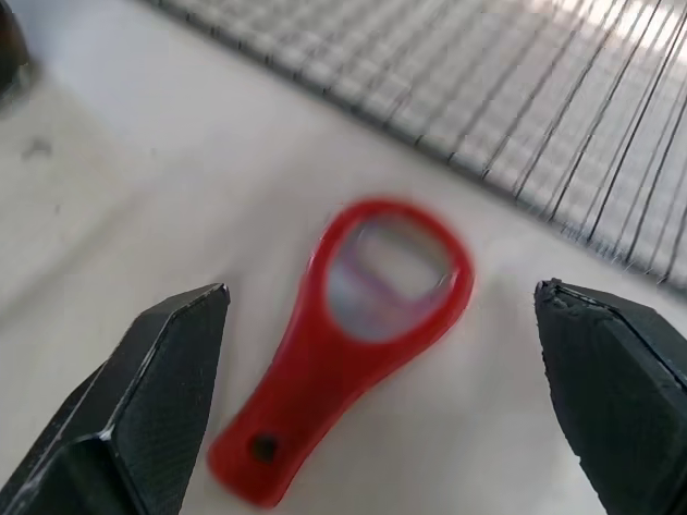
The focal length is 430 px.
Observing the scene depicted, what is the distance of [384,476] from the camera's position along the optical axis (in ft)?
0.32

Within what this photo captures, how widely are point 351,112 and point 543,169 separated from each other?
0.07 m

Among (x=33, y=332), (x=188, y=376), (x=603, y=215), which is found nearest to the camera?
(x=188, y=376)

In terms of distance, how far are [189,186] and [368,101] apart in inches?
2.80

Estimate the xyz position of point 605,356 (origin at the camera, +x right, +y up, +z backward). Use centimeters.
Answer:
(4.4, -1.7, -7.2)

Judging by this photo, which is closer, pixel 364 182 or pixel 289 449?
pixel 289 449

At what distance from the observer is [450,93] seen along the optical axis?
0.16 m

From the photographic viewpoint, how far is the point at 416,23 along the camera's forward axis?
180mm

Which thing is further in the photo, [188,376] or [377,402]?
[377,402]

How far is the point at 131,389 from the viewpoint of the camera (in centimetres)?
6.0

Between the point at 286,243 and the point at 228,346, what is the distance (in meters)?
0.03

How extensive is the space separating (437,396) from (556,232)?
0.233 feet

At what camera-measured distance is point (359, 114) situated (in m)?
0.15

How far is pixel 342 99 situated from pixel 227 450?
0.12 metres

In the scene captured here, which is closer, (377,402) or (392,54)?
(377,402)

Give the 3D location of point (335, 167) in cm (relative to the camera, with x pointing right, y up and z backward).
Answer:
(-0.2, 2.9, -13.8)

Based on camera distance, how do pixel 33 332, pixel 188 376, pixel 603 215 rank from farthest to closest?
pixel 603 215
pixel 33 332
pixel 188 376

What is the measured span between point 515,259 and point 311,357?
2.72 inches

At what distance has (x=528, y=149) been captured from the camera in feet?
0.51

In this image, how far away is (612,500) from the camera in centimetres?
6.8

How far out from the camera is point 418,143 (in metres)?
0.15

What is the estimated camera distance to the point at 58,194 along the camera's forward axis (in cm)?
12.2

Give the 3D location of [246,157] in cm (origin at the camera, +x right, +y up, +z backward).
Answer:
(-3.0, 3.2, -13.5)
